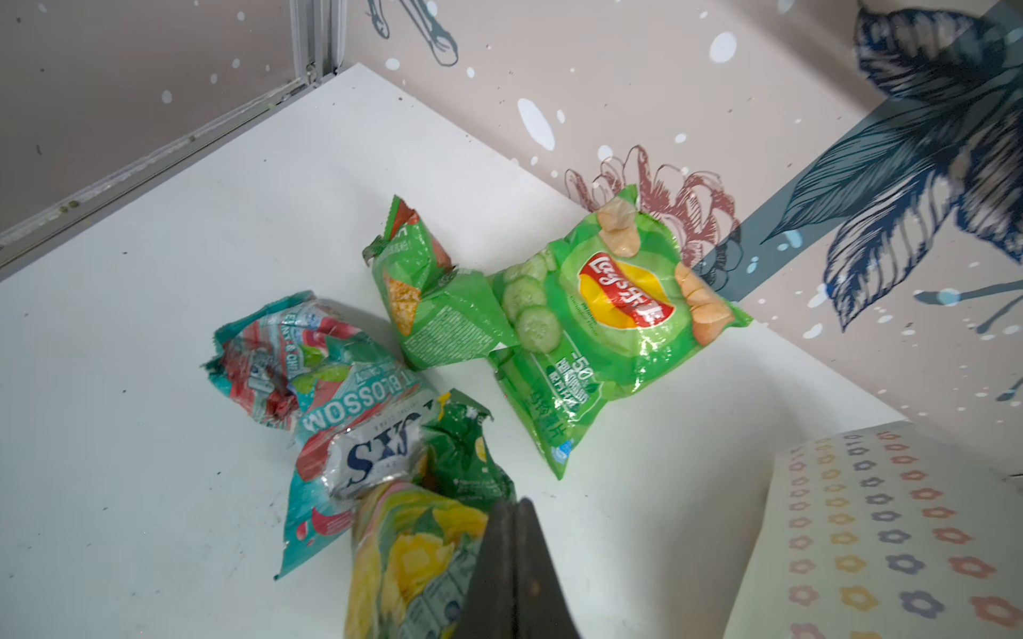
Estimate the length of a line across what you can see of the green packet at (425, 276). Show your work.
Real size ~ 10.5 cm
Opposite edges: (391, 206), (467, 359)
Apparent size = sqrt((467 - 391)**2 + (359 - 206)**2) = 171 px
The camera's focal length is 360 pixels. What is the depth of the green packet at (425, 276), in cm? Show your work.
Distance from the camera = focal length * real size / apparent size = 360 * 10.5 / 171 = 22.1 cm
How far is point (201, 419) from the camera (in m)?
0.217
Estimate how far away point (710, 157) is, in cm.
41.3
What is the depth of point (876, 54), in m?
0.318
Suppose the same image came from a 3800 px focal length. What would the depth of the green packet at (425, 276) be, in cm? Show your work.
Distance from the camera = focal length * real size / apparent size = 3800 * 10.5 / 171 = 233.3 cm
